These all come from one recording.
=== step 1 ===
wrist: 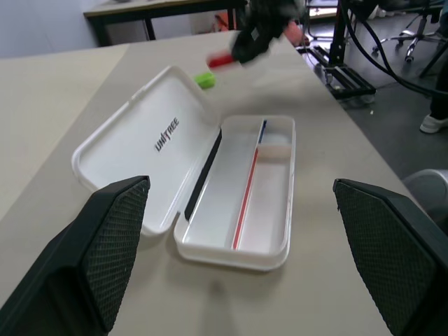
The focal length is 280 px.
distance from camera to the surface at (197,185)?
253 mm.
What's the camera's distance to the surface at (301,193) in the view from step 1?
242 mm.
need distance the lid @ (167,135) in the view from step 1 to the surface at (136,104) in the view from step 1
39 mm.
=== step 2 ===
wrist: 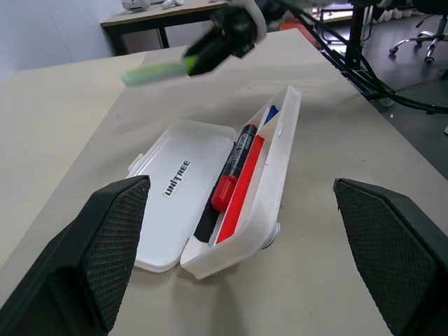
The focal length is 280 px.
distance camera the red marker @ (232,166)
249 mm.
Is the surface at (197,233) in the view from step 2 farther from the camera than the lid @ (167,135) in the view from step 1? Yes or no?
No.
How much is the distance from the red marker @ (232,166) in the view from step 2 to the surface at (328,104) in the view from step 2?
197 mm.
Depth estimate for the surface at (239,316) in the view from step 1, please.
168 mm.
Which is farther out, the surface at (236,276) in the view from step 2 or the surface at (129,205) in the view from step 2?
The surface at (236,276) in the view from step 2.
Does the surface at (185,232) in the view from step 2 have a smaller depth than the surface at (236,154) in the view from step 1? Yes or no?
Yes.
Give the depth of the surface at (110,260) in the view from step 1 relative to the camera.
68 mm.
